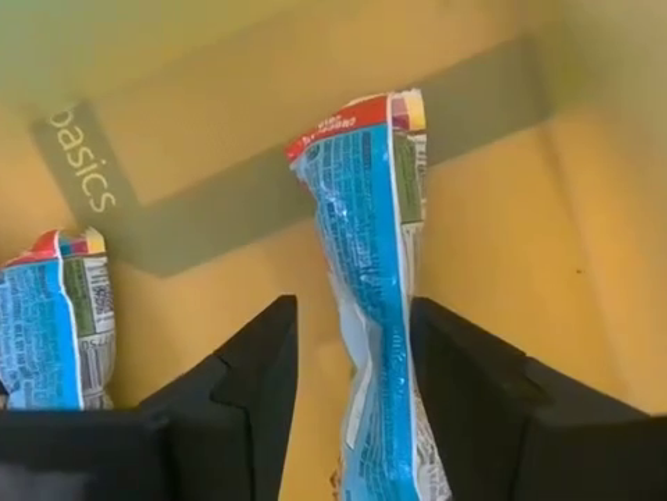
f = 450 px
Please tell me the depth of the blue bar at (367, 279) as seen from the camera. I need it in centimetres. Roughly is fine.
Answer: ~12 centimeters
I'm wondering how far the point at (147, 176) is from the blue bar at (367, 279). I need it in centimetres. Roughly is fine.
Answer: ~9 centimeters
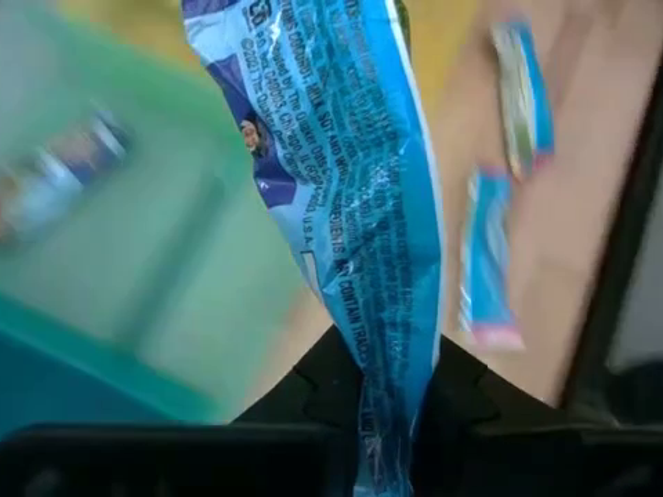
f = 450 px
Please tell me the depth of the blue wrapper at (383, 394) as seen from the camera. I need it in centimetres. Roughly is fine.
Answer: ~7 centimeters
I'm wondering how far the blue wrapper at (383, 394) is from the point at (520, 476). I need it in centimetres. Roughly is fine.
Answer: ~4 centimeters
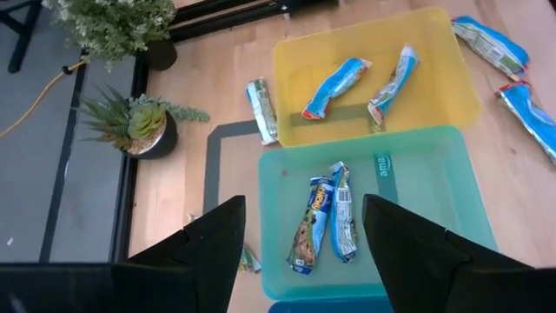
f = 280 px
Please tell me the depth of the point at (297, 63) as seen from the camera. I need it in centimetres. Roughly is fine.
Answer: ~49 centimeters
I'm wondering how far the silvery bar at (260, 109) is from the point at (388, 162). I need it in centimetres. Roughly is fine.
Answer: ~22 centimeters
